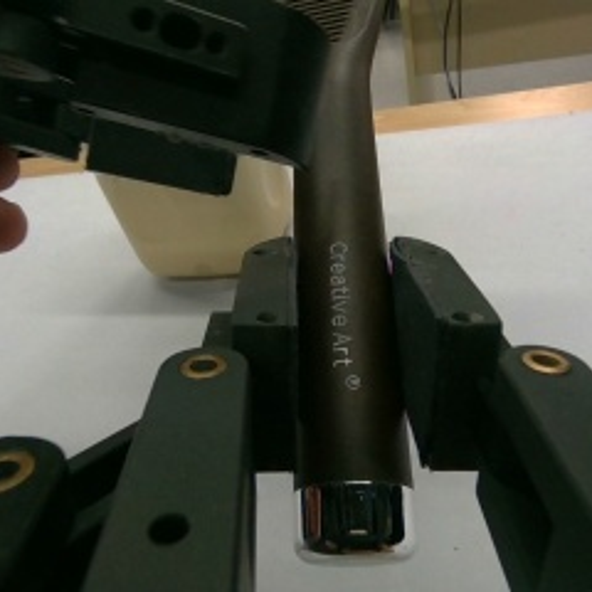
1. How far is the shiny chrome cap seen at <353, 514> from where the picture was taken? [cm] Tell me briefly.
The range from the camera to the shiny chrome cap seen at <353, 514> is 7.4 centimetres.
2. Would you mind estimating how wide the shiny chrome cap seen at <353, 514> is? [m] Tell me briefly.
The shiny chrome cap seen at <353, 514> measures 0.010 metres across.
